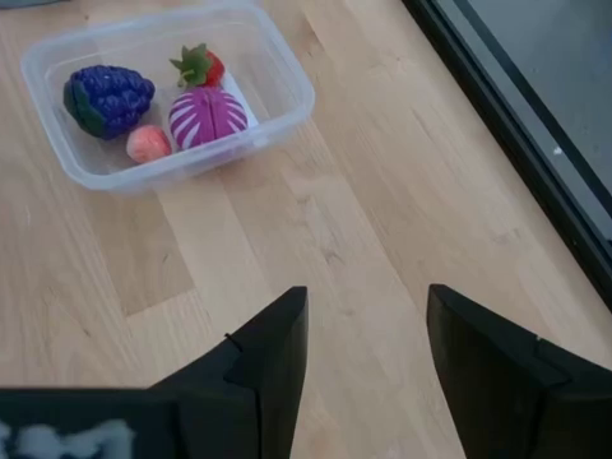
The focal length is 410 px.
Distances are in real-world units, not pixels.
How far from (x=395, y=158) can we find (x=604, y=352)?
23.2 cm

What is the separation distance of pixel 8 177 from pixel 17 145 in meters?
0.03

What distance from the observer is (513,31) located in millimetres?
1747

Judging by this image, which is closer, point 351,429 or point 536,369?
point 536,369

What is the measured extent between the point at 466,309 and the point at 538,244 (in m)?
0.31

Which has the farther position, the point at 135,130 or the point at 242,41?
the point at 242,41

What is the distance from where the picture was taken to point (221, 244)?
30.3 centimetres

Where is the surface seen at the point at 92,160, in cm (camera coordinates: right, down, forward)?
(-15.1, -4.9, 30.0)

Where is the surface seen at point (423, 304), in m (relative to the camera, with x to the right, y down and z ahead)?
(0.090, 0.057, 0.310)

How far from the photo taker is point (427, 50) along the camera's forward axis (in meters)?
0.41

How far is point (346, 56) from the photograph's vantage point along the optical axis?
0.39 metres

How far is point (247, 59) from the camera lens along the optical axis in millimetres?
350

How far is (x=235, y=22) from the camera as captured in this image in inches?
12.83

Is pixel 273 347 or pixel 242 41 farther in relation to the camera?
pixel 242 41

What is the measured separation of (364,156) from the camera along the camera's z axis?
0.35 meters

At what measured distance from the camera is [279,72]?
1.048ft

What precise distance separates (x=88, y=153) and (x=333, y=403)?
0.24m

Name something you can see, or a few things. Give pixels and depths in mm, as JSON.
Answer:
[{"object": "tupperware", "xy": [160, 96], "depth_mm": 331}]
